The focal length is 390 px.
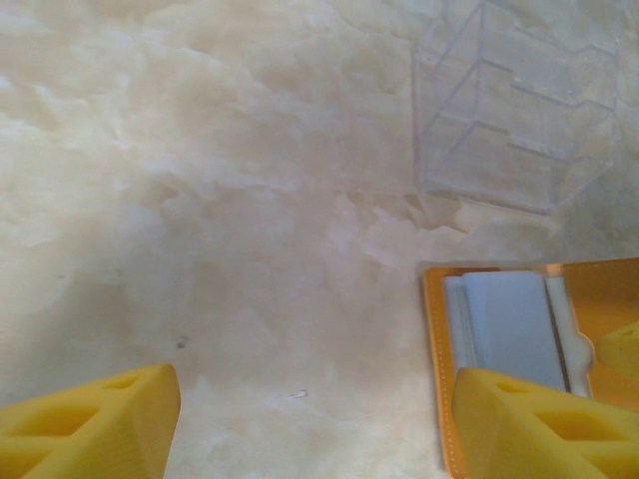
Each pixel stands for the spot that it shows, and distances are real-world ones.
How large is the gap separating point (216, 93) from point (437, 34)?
0.539 feet

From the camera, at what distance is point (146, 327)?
0.526 feet

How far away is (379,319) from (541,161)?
0.175 meters

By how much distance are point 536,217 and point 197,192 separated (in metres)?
0.216

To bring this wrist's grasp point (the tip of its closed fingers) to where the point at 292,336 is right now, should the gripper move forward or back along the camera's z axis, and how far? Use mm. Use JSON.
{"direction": "forward", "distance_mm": 88}

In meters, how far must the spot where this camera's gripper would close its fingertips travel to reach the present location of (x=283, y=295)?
0.092

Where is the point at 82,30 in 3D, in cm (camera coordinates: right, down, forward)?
(-10.6, -9.8, 17.9)

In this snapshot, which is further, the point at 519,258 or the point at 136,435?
the point at 519,258

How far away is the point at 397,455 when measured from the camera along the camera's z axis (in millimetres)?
186

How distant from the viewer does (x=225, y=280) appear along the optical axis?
0.176 metres

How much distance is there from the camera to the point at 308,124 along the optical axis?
21.1 centimetres

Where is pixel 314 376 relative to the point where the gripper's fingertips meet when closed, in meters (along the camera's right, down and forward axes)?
(0.000, 0.027, 0.087)

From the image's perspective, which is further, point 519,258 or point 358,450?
point 519,258

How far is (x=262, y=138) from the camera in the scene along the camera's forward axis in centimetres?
19.9

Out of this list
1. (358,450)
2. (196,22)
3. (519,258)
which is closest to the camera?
(358,450)

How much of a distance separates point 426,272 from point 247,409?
0.114 meters

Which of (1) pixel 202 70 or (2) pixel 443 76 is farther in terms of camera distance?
(2) pixel 443 76

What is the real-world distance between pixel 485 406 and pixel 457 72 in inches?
9.67

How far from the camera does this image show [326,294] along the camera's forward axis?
0.192 metres

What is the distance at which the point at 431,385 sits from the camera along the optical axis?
0.202 meters

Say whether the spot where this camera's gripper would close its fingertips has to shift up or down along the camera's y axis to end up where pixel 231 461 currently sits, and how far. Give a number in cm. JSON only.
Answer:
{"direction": "down", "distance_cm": 5.6}

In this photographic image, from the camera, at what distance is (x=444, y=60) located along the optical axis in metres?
0.261

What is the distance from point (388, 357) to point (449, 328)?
36 millimetres

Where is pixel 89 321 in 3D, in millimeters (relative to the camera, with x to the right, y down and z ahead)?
(-88, 31, 154)

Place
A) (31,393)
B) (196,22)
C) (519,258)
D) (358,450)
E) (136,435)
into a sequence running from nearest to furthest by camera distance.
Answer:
(136,435) → (31,393) → (358,450) → (196,22) → (519,258)

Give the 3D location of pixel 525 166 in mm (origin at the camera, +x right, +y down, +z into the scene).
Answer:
(144, -52, 265)

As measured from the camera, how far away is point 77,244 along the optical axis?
158mm
